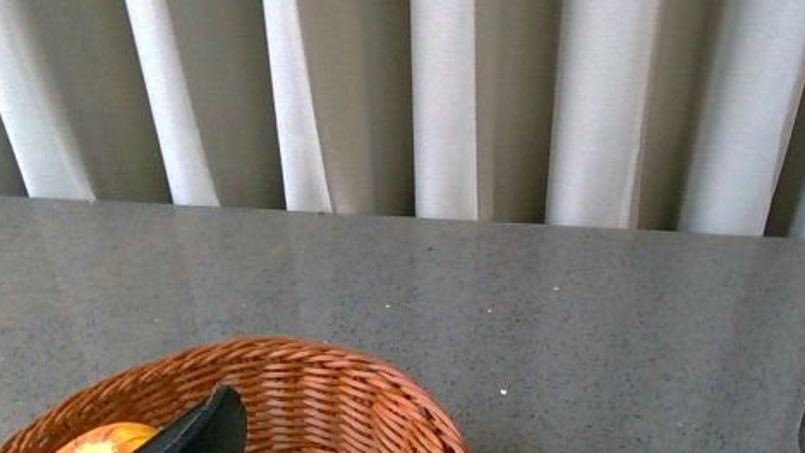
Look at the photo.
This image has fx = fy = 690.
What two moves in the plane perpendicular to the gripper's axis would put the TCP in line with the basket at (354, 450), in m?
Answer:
left 0.065, then down 0.213
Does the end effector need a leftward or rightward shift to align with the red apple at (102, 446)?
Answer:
left
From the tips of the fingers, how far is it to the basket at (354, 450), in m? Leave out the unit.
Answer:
0.303
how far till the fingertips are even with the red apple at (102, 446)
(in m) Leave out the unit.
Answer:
0.156
